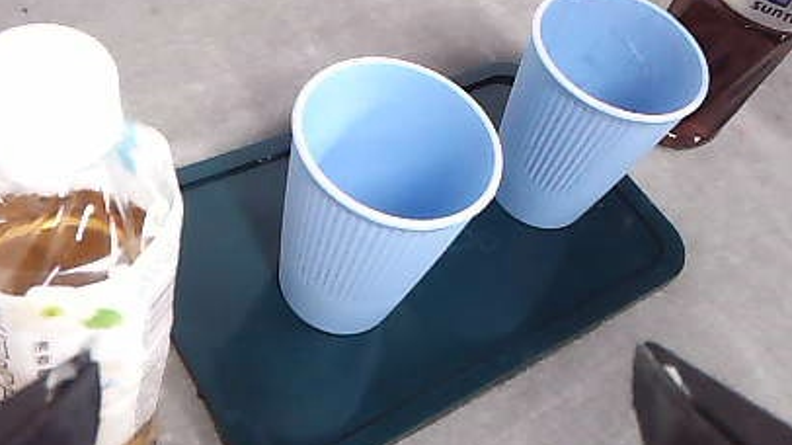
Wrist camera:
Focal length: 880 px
the on-screen vertical direction for getting the pale oolong bottle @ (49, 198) to the white cap @ (45, 86) is up
Direction to move the gripper sideways, toward the pale oolong bottle: left.
Side of the gripper the white cap @ (45, 86) is on (as seen in the image): left
